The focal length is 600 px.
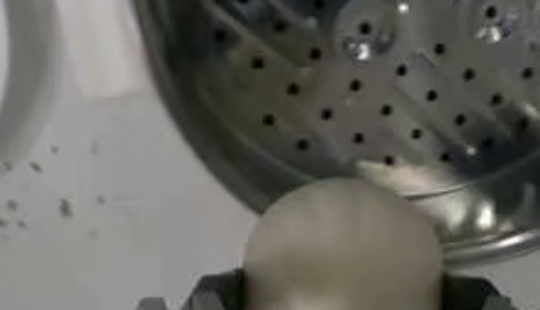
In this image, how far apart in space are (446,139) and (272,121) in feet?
0.34

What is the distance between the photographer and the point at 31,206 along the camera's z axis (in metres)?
0.51

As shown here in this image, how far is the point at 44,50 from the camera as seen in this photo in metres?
0.46

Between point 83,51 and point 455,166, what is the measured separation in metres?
0.21

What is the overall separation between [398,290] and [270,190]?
92mm

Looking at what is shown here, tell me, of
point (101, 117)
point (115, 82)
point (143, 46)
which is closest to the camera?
point (143, 46)

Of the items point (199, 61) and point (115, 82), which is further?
point (199, 61)

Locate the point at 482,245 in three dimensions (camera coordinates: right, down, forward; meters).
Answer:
(0.109, 0.046, 0.299)

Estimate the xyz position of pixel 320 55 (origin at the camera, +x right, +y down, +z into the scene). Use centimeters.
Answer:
(2.8, -5.5, 32.7)

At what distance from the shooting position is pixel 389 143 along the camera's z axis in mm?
346

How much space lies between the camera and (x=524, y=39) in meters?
0.33

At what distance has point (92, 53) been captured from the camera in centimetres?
26.6

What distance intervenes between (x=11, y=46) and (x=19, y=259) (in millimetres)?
185

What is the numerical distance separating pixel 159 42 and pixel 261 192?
81mm

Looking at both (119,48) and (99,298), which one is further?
(99,298)

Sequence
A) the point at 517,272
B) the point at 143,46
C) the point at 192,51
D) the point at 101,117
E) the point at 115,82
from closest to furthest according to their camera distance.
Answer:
the point at 143,46, the point at 115,82, the point at 192,51, the point at 101,117, the point at 517,272

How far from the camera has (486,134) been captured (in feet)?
1.13

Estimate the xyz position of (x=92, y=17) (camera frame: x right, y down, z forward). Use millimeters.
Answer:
(-75, -59, 258)

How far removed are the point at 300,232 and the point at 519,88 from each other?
19.1 centimetres

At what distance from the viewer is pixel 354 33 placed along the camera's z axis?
0.32 metres

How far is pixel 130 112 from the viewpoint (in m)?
0.48

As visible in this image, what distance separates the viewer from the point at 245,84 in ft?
1.08

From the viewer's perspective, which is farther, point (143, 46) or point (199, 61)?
point (199, 61)
